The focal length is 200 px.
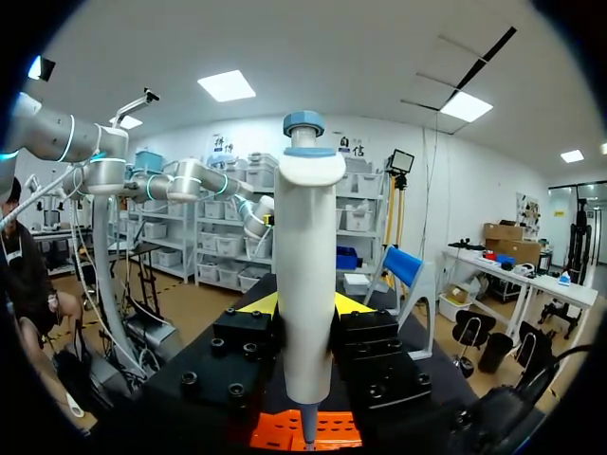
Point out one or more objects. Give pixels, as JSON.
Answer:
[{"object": "white pipette", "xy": [305, 275]}]

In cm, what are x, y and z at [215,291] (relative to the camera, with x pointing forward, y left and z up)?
(233.5, 121.3, -92.5)

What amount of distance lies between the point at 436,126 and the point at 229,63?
9.761 ft

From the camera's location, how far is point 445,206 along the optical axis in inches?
99.66

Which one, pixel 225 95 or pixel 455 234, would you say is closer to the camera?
pixel 225 95

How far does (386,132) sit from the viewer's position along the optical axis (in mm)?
2607

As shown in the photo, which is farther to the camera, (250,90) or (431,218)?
(431,218)

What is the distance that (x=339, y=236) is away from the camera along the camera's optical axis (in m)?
2.708

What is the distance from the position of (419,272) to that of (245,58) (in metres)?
2.247

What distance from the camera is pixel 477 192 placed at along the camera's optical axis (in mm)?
2444

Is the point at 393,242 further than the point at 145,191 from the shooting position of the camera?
Yes

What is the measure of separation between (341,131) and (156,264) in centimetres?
360.3

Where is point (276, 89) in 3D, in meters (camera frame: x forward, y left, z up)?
(2.103, 0.391, 1.660)

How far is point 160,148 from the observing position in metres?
3.034

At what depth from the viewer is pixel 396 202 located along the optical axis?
8.289 feet

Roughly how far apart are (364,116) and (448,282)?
9.392 feet

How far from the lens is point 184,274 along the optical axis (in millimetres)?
2410

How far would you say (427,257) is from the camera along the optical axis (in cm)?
257.4
